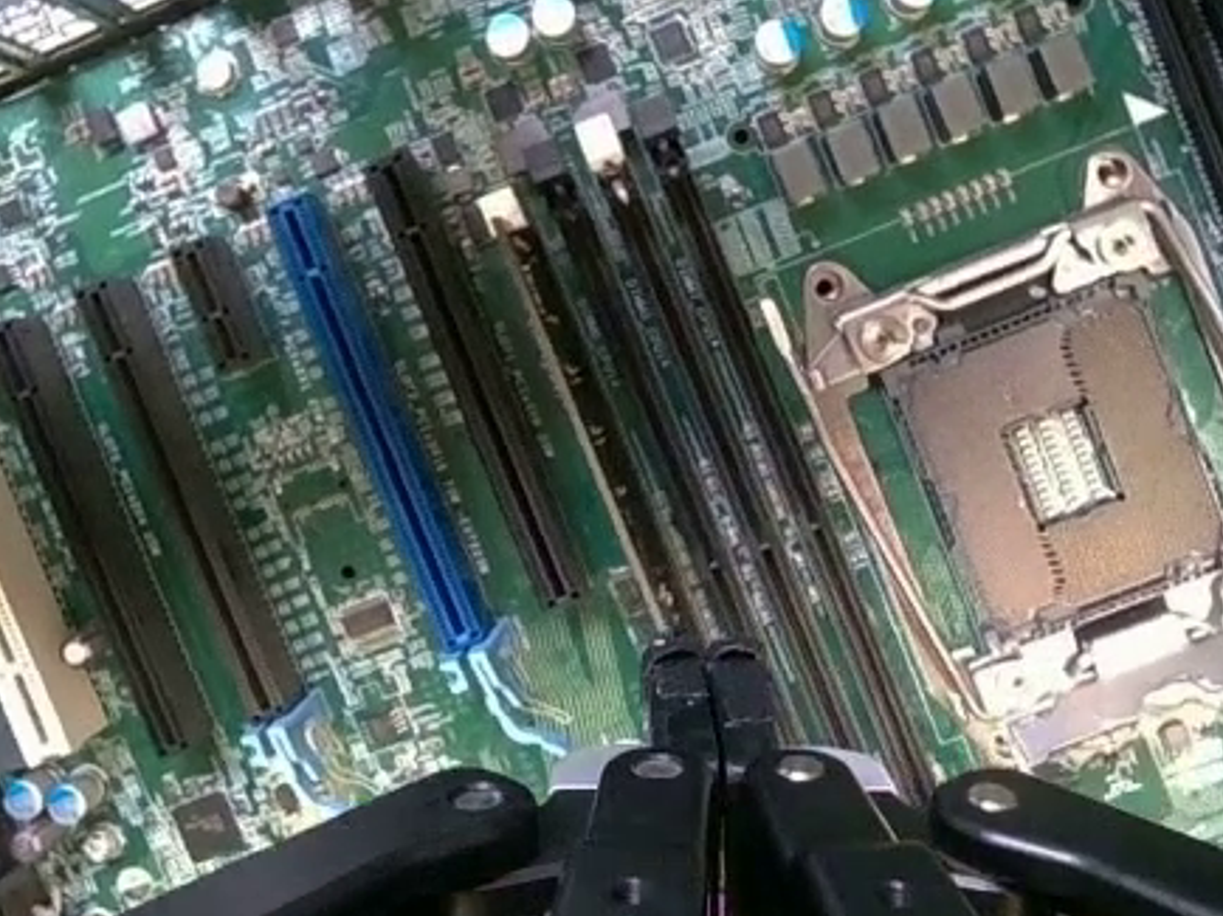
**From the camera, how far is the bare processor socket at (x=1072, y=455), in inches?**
Estimated at 8.2 inches.

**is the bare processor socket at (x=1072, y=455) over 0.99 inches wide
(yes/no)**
Yes

